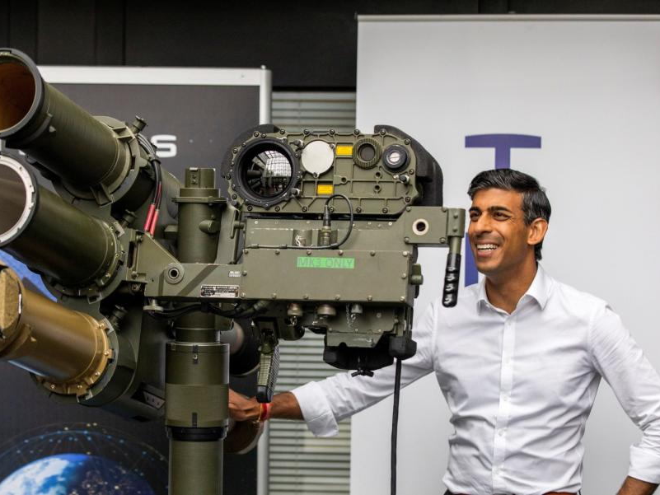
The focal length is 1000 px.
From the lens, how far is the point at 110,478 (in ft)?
12.5

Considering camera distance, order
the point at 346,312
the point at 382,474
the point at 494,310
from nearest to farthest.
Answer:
the point at 346,312 → the point at 494,310 → the point at 382,474

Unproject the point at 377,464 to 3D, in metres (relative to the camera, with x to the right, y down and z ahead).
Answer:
(0.18, 0.81, 3.74)

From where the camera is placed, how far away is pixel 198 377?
2551mm

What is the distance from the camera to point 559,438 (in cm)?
301

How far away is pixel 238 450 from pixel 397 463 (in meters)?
0.88

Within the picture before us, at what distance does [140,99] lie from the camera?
151 inches

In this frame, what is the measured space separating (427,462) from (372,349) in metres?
1.44

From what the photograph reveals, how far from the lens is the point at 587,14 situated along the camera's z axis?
3939 millimetres

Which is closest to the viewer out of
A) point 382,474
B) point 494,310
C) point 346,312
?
point 346,312

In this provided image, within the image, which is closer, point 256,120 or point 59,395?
point 59,395

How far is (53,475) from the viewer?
380cm

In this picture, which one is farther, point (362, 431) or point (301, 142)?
point (362, 431)

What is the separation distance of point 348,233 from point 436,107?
1.60 m

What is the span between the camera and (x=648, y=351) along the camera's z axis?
3.72 metres

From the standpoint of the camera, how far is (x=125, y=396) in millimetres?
2550

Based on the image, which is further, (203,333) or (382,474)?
(382,474)

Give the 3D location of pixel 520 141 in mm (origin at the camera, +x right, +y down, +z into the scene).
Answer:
(711, -397, 3764)

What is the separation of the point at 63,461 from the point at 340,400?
126 centimetres

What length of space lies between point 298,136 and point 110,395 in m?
0.78

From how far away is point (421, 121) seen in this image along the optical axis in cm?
376

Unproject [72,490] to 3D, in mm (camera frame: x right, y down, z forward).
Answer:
(-976, 920, 3787)

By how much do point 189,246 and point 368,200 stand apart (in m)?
0.50
